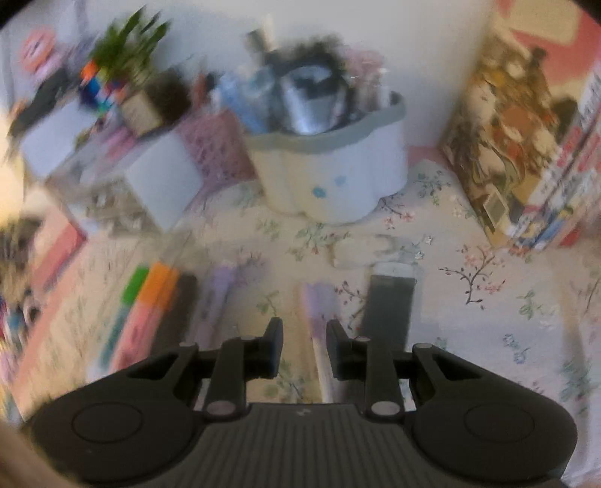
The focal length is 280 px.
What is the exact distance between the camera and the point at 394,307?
180mm

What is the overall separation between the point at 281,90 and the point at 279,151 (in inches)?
1.98

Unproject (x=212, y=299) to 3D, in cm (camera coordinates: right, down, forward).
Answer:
(-7.1, 3.1, 21.1)

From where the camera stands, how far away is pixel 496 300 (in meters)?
0.161

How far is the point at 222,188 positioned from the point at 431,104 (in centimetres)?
27.4

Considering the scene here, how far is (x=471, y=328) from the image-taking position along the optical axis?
15.6 centimetres

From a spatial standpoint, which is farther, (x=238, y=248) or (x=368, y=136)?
(x=238, y=248)

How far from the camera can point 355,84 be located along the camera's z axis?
6.69 inches

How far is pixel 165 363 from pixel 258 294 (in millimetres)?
146

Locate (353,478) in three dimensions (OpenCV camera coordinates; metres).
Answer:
(0.009, 0.037, 0.037)

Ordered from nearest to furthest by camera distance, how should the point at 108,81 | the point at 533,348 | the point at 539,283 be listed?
the point at 533,348 < the point at 539,283 < the point at 108,81

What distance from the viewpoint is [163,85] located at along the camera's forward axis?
26.6cm

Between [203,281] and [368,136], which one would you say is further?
[203,281]

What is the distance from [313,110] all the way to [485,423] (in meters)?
0.212

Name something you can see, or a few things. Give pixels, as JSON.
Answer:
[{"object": "pink pen", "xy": [319, 327]}]

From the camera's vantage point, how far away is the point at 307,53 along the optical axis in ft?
0.557

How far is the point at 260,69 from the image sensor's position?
0.180m

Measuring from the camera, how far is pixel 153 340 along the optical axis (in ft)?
0.562
